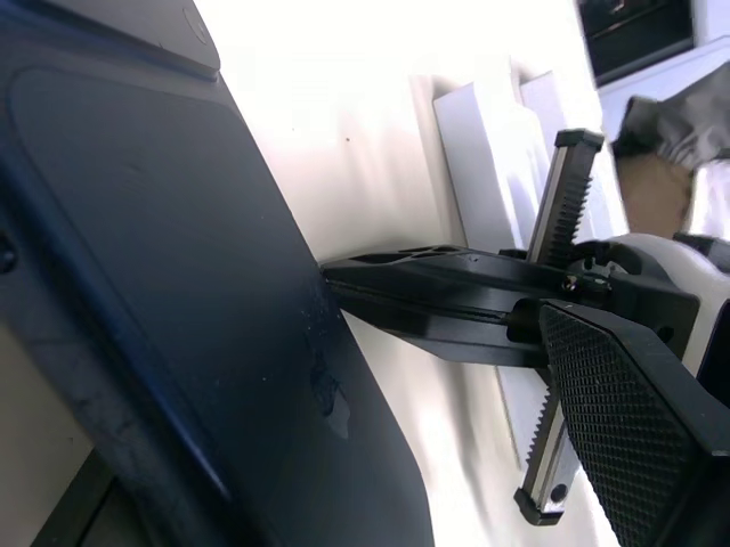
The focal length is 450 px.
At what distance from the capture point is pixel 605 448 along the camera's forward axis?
0.247ft

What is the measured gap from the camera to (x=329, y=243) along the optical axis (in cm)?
13.1

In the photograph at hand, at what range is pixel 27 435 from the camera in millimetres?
70

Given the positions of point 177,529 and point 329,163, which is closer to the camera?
point 177,529

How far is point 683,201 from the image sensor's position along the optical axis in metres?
0.847

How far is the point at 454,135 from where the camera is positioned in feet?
0.663

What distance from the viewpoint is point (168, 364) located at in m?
0.067

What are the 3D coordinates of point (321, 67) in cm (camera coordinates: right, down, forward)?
(-1.4, -6.7, 14.5)

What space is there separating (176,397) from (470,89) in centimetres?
17.7

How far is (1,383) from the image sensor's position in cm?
6.8

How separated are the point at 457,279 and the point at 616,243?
7.4 cm

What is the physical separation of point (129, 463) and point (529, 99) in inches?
13.39

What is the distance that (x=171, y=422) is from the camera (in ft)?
0.209

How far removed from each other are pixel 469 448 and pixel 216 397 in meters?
0.127

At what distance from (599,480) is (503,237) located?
13.3 centimetres

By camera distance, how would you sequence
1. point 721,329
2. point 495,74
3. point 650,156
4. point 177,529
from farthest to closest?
point 650,156
point 495,74
point 721,329
point 177,529

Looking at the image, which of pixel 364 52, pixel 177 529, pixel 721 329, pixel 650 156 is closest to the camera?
pixel 177 529

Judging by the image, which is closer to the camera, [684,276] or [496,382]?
[684,276]

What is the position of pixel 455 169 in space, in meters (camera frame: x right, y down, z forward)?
(0.041, -0.048, 0.205)

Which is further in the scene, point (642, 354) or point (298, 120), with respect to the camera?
point (298, 120)

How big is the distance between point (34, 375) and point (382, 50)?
0.161m

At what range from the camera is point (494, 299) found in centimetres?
13.2

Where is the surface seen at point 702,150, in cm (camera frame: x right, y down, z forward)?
(62.4, -22.9, 82.1)
